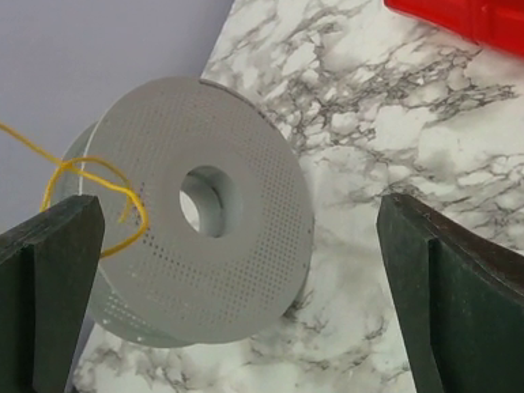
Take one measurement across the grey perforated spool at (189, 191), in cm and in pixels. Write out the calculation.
Actual size ~ 19.4 cm
Edges: (173, 76), (212, 343)
Apparent size = sqrt((212 - 173)**2 + (343 - 76)**2) = 270 px
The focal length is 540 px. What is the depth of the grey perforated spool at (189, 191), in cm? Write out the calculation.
Distance from the camera = focal length * actual size / apparent size = 540 * 19.4 / 270 = 38.8 cm
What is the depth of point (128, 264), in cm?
33.8
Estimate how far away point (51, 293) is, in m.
0.113
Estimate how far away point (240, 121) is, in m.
0.438
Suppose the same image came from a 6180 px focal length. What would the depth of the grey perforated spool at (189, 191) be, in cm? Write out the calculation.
Distance from the camera = focal length * actual size / apparent size = 6180 * 19.4 / 270 = 444.0 cm
